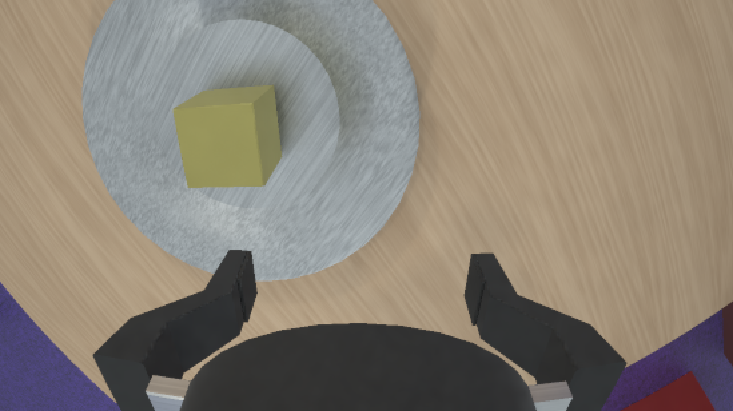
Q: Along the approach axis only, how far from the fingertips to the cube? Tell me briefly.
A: 0.091 m forward.
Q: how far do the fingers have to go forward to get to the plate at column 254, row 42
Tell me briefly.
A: Something like 0.137 m.
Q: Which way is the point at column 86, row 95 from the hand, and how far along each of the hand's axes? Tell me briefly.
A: Looks like 0.173 m left, 0.034 m up and 0.123 m forward.
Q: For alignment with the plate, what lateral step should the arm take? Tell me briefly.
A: 0.062 m left, approximately.
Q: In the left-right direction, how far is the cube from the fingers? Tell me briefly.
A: Roughly 0.067 m left.
